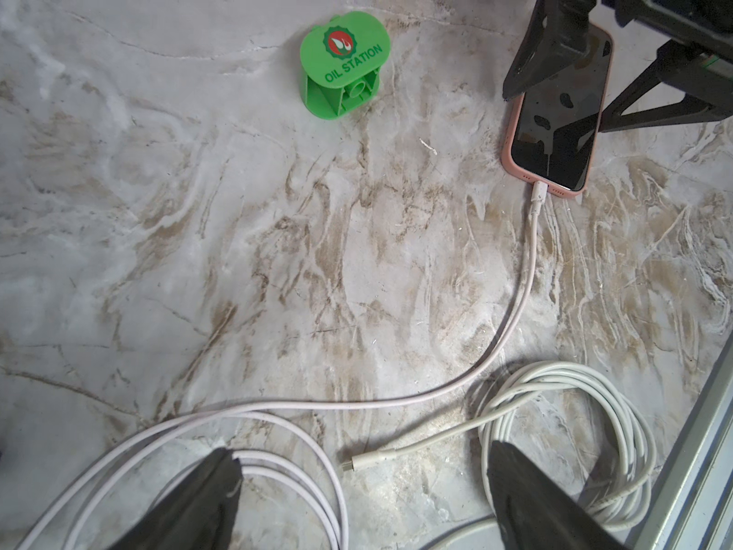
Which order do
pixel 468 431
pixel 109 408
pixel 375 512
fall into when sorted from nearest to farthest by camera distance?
pixel 109 408
pixel 375 512
pixel 468 431

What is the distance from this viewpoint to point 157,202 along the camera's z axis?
0.646 feet

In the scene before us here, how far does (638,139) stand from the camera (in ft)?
0.948

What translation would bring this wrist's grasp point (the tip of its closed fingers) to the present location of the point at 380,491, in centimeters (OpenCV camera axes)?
(1.0, 8.1, 10.8)

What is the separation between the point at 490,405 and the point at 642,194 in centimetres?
23.5

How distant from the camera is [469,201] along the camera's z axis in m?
0.244

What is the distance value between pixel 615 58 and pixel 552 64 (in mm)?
174

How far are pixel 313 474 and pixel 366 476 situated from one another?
0.114 feet

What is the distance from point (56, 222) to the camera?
0.184 meters

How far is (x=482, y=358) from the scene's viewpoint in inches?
9.00

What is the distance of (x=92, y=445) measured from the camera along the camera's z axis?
172 mm

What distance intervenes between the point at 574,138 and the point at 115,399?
14.70 inches

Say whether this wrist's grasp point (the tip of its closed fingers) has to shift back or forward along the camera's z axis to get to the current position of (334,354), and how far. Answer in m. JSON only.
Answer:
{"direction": "forward", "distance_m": 0.113}

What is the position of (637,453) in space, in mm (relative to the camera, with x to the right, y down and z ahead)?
(202, 124, 226)

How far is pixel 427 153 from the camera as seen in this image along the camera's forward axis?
242mm

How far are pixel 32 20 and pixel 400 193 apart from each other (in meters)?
0.252

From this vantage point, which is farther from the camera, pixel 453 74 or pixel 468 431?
pixel 453 74

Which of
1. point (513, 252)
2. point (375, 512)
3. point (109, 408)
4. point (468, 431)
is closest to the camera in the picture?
point (109, 408)

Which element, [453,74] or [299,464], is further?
[453,74]

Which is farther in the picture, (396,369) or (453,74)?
(453,74)

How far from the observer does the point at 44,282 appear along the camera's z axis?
0.178 metres

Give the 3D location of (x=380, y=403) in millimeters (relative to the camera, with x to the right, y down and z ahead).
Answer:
(9, 82, 207)

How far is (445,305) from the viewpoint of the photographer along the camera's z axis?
0.228 metres

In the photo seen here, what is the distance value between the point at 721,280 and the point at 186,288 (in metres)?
0.451

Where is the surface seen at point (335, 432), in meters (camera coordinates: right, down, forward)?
(-0.021, 0.097, 0.200)

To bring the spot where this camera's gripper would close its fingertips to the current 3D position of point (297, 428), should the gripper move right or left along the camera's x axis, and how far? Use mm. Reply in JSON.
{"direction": "left", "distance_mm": 44}

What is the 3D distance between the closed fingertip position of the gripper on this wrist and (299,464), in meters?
0.123
